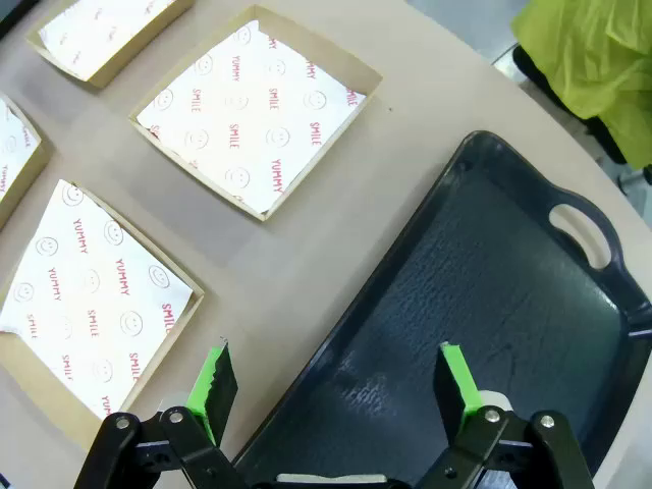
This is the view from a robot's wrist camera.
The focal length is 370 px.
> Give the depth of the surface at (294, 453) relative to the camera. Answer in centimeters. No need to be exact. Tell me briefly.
Looks like 23 cm.
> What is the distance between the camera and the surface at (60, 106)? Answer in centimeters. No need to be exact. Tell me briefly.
25 cm.
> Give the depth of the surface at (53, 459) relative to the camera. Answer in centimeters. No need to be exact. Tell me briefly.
Somewhere near 20 cm.
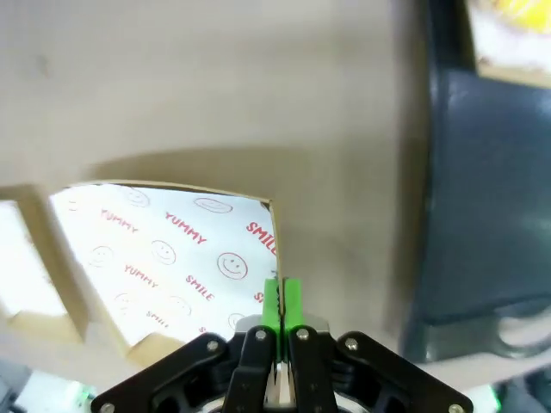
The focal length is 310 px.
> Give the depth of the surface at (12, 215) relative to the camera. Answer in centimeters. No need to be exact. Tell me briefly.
Looks like 21 cm.
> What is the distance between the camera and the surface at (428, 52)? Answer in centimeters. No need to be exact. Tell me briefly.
14 cm.
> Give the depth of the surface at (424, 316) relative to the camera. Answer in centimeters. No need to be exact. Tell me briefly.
Somewhere near 21 cm.
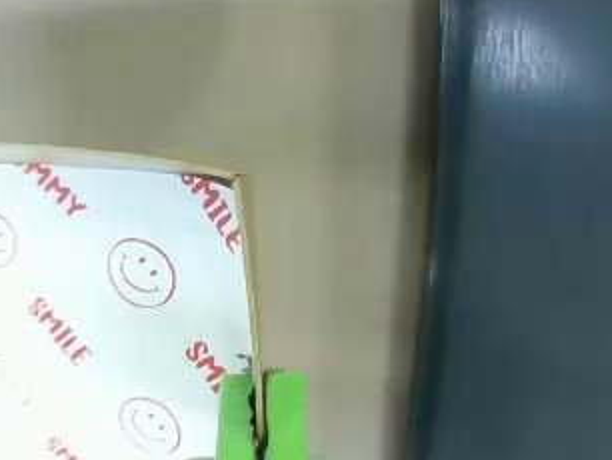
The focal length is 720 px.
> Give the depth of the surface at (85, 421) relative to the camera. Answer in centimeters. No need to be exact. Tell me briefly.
Looks like 17 cm.
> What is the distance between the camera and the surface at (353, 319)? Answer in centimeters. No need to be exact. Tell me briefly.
32 cm.
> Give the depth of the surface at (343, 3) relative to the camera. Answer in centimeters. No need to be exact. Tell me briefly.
Somewhere near 27 cm.
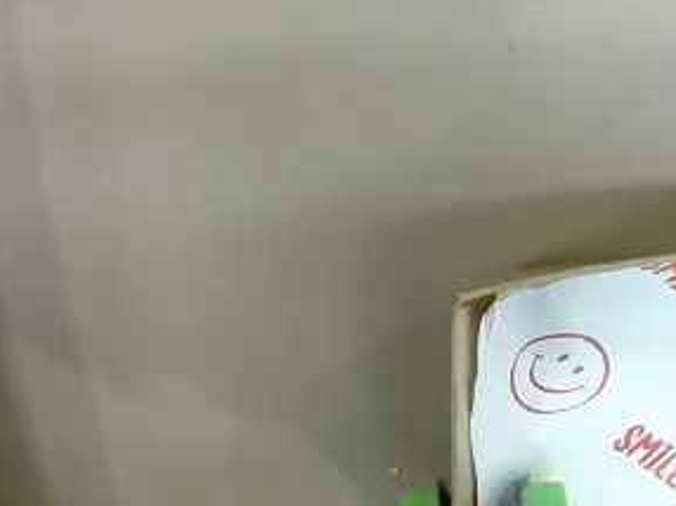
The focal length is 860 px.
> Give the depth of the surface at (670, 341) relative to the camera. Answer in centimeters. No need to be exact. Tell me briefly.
Looks like 14 cm.
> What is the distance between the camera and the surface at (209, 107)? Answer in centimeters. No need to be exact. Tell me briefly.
14 cm.
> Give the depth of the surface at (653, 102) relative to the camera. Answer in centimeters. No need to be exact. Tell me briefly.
Somewhere near 14 cm.
